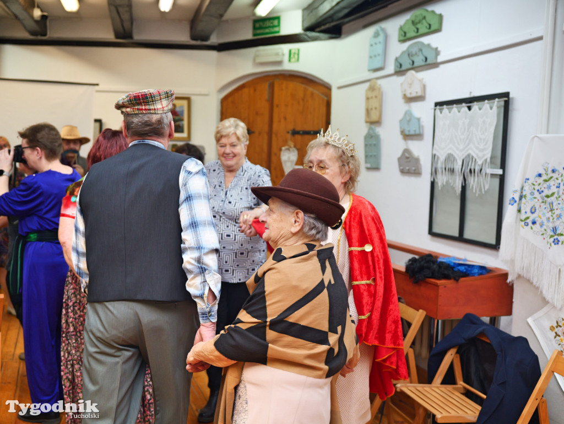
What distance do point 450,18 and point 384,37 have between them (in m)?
0.93

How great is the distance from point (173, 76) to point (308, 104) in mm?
2372

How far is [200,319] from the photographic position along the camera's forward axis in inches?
72.2

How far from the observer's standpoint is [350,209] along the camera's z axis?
2.29m

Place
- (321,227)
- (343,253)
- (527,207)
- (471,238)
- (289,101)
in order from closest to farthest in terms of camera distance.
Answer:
(321,227) → (343,253) → (527,207) → (471,238) → (289,101)

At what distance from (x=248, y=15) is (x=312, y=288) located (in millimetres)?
6412

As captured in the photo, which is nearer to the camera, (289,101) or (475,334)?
(475,334)

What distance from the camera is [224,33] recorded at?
7.55 metres

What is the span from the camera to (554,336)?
2.68m

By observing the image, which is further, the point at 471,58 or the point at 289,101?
the point at 289,101

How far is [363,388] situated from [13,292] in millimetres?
2240

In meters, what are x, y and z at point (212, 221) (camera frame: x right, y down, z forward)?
(-0.25, 0.04, 1.85)

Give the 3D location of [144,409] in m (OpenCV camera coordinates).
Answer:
(-0.63, 0.91, 2.31)

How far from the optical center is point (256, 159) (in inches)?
286

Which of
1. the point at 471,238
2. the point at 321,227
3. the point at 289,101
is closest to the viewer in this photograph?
the point at 321,227

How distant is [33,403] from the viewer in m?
3.04

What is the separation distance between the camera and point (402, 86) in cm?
475

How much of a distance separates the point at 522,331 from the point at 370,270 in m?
1.32

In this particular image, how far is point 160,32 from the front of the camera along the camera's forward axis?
764 cm

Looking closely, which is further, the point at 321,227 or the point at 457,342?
the point at 457,342

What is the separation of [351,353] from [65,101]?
7.27m

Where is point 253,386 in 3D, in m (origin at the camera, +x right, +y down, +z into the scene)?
(-0.09, 0.54, 1.56)

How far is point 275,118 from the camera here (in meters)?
6.99
